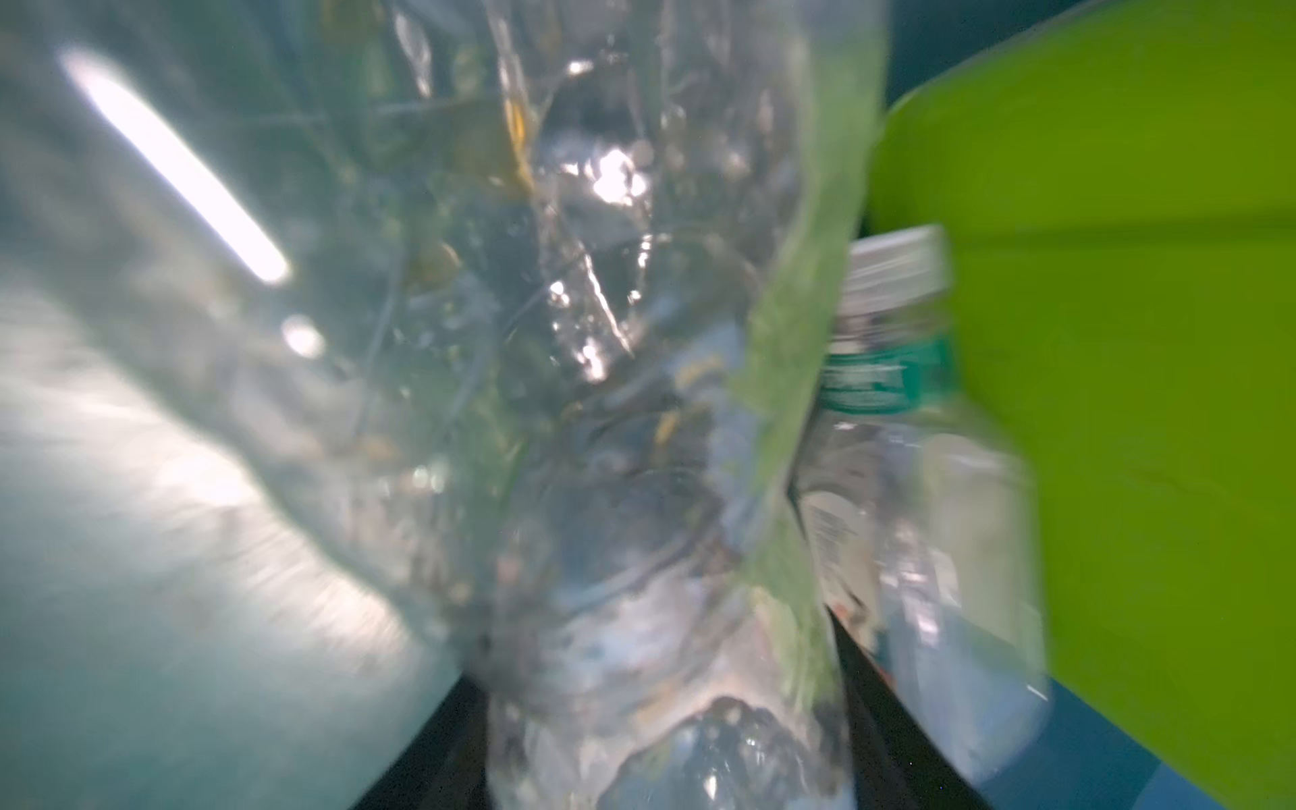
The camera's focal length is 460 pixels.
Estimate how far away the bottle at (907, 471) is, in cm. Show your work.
Actual size ≈ 15.6 cm
Edges: (848, 270), (995, 771)
Apparent size = √((995 - 848)² + (771 - 270)²) = 522 px
Depth = focal length · actual size / apparent size = 460 · 15.6 / 522 = 13.7 cm
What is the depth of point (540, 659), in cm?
7.3
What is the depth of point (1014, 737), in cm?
14.7
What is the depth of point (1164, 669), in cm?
14.1
